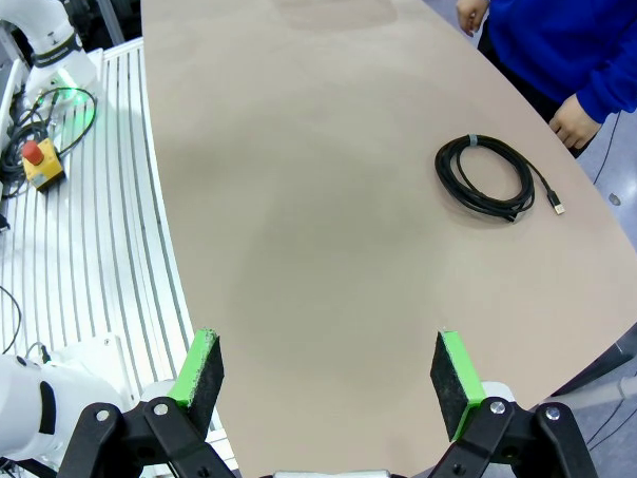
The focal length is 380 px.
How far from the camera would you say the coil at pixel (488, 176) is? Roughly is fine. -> About 482 millimeters.
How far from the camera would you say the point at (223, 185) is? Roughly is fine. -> About 470 millimeters.
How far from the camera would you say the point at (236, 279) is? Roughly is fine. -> About 412 millimeters.
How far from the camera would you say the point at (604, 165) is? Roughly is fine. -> About 1674 millimeters.
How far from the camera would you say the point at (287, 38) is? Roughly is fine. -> About 623 millimeters.
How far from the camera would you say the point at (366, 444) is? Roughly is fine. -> About 333 millimeters.
